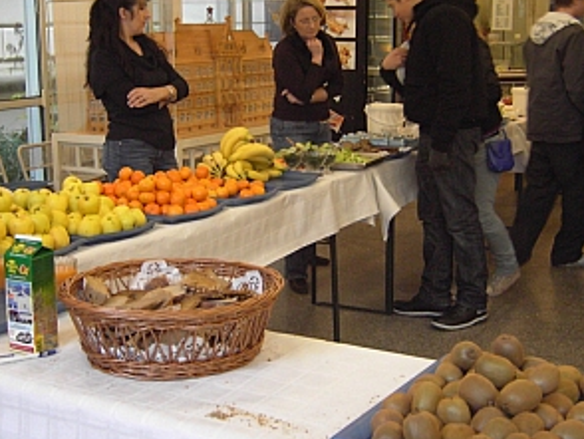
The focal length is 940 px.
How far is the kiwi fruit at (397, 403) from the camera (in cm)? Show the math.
Endpoints: (381, 403), (410, 403)
True span ≈ 4.6 cm
Span in the image = 410 - 381 = 29 px
Depth = focal length × true span / span in the image = 940 × 4.6 / 29 = 149.1 cm
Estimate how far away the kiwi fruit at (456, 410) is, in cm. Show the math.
Endpoints: (436, 411), (470, 411)
True span ≈ 5.0 cm
Span in the image = 470 - 436 = 34 px
Depth = focal length × true span / span in the image = 940 × 5.0 / 34 = 138.2 cm
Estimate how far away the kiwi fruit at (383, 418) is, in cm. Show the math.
Endpoints: (370, 426), (403, 415)
True span ≈ 5.2 cm
Span in the image = √((403 - 370)² + (426 - 415)²) = 35 px
Depth = focal length × true span / span in the image = 940 × 5.2 / 35 = 139.7 cm
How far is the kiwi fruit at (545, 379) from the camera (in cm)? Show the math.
Endpoints: (525, 374), (560, 374)
True span ≈ 5.5 cm
Span in the image = 560 - 525 = 35 px
Depth = focal length × true span / span in the image = 940 × 5.5 / 35 = 147.7 cm
